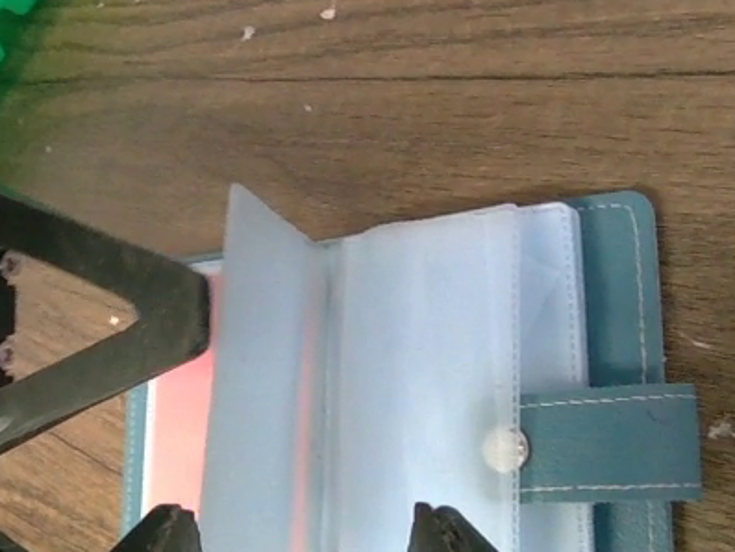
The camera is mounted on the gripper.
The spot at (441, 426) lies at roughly 16 centimetres from the camera.
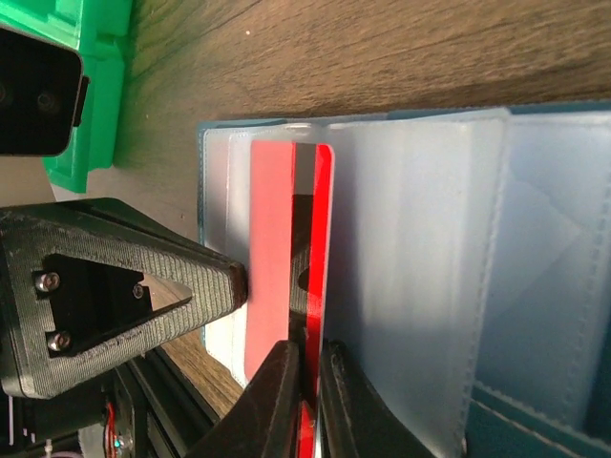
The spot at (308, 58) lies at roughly 11 centimetres from the camera.
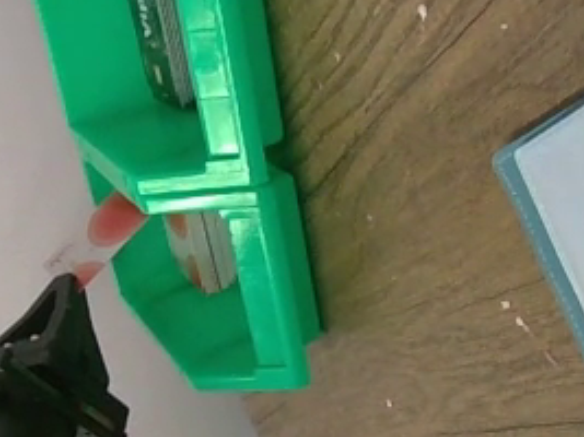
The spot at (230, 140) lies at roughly 41 centimetres from the camera.
